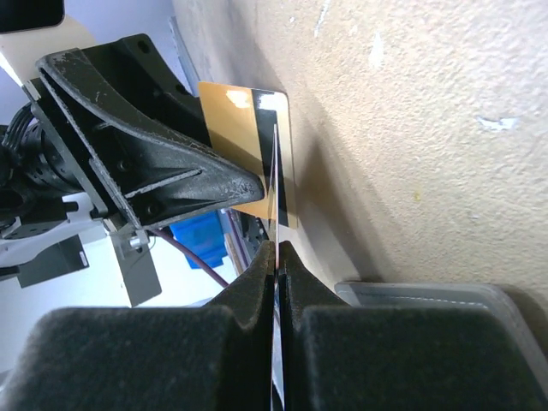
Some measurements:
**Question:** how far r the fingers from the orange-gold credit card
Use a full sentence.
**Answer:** Right now, the orange-gold credit card is 0.065m from the gripper tips.

